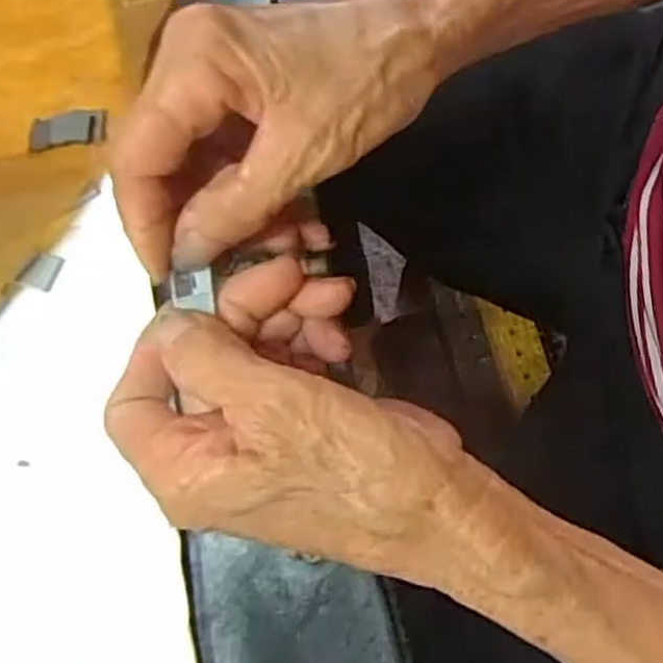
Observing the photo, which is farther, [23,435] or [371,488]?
[23,435]

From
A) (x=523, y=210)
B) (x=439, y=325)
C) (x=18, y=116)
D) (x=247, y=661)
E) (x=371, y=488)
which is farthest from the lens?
(x=439, y=325)

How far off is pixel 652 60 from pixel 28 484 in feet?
1.125

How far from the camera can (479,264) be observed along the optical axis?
44.8 cm

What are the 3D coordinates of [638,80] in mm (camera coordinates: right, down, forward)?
(162, -132, 377)

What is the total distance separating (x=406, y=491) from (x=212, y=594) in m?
0.089

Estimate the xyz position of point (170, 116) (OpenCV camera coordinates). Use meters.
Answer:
(-0.044, -0.060, 0.213)

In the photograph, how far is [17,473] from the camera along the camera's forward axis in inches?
10.55

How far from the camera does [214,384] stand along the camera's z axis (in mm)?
207

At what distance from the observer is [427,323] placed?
0.497m

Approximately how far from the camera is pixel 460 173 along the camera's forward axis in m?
0.423

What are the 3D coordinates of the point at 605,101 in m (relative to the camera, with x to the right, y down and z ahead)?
(0.146, -0.122, 0.384)

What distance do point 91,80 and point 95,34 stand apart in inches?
0.74

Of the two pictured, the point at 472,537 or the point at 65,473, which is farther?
the point at 65,473

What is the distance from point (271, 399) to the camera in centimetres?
19.7

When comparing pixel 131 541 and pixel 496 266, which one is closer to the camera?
pixel 131 541

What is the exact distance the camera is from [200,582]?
24.9 cm

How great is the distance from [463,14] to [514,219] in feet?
0.723

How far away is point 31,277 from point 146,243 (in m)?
0.066

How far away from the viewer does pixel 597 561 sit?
0.701 feet

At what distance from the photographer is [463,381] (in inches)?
19.04

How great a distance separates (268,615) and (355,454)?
0.260ft

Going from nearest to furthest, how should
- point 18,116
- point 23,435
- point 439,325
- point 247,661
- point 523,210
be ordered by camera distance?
point 247,661 → point 23,435 → point 18,116 → point 523,210 → point 439,325
